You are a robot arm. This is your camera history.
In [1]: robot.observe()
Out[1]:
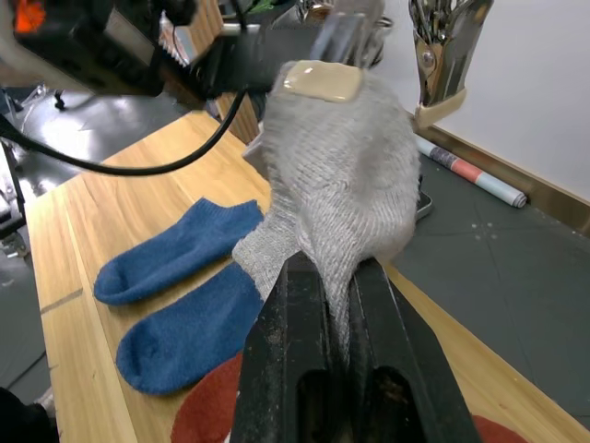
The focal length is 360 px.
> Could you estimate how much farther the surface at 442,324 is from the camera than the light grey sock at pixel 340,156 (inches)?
~6.9 inches.
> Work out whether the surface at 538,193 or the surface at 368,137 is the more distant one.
The surface at 538,193.
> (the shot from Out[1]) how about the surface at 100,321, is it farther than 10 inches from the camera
Yes.
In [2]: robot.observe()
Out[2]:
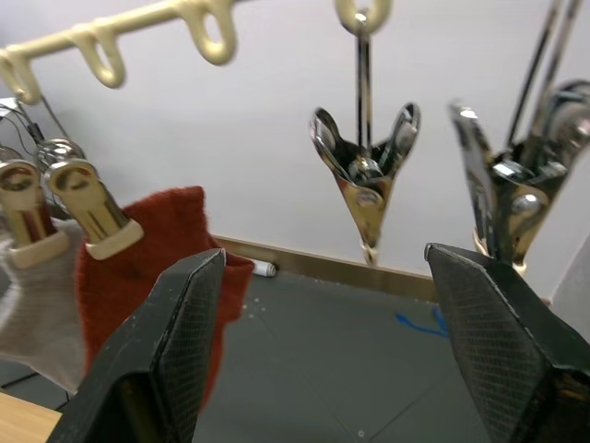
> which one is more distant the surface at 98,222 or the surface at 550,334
The surface at 98,222.
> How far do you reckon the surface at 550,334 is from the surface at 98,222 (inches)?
~6.3 inches.
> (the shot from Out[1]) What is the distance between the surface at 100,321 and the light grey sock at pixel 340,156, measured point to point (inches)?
~13.3 inches.
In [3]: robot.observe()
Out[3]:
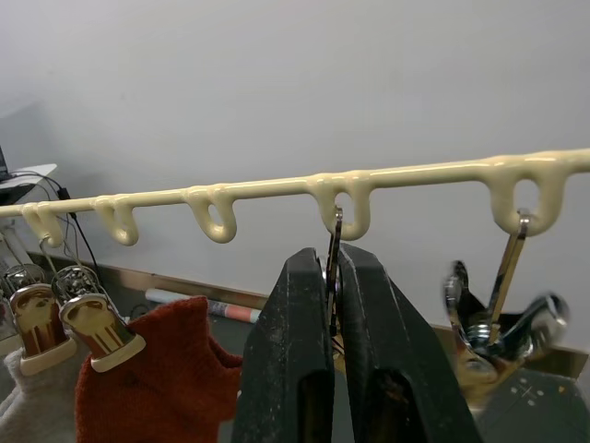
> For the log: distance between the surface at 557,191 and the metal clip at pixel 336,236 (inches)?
~2.4 inches.
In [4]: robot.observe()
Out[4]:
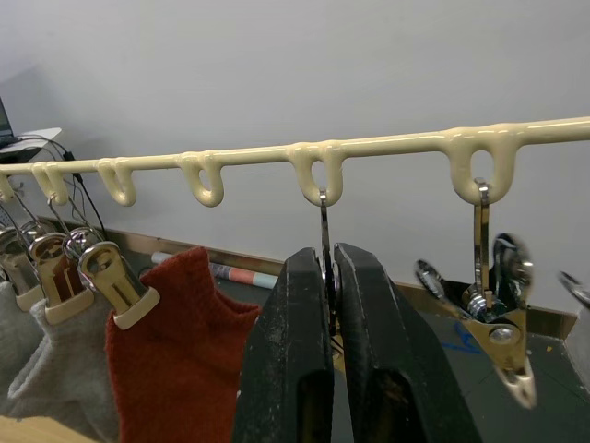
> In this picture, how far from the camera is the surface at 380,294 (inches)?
~2.9 inches.
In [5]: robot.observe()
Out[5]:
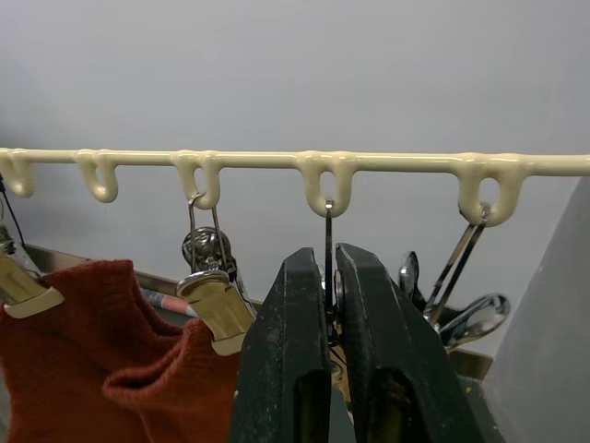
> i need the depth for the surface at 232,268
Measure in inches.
~4.7 inches.
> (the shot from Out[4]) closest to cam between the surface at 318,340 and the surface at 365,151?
The surface at 318,340.
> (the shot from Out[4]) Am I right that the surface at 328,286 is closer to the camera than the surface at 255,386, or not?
No.
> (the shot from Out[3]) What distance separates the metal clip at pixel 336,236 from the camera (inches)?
~4.0 inches.
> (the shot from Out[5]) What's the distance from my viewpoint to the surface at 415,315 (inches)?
~2.8 inches.
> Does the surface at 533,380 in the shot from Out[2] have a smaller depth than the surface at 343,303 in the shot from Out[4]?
Yes.
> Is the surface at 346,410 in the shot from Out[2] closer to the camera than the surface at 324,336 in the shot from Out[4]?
No.
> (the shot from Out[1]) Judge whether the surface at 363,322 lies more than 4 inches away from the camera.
No.
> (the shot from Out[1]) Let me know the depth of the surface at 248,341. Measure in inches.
~2.5 inches.
